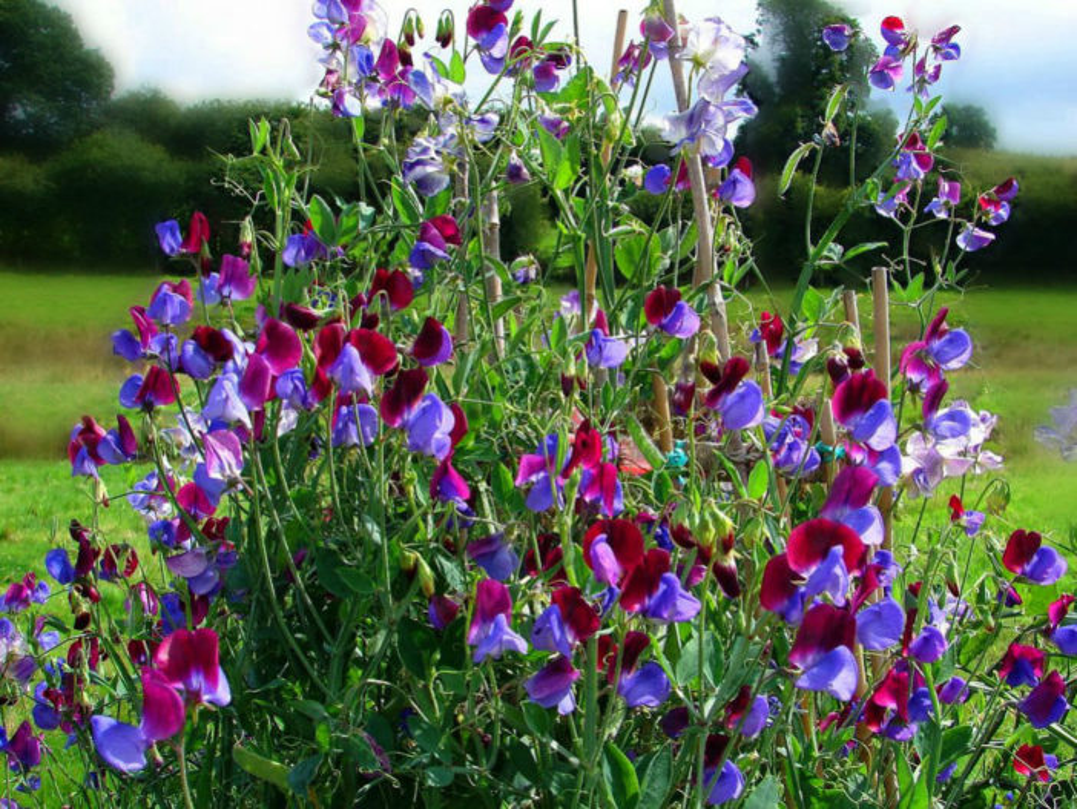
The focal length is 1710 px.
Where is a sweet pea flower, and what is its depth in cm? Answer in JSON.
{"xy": [493, 622], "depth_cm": 74.1}
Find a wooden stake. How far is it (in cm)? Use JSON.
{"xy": [881, 372], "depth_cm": 98.8}
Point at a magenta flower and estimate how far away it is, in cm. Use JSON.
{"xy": [826, 651], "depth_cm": 70.6}
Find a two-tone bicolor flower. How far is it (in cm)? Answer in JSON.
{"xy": [935, 353], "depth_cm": 88.2}
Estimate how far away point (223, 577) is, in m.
0.904
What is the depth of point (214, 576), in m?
0.883
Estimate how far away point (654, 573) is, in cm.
72.1
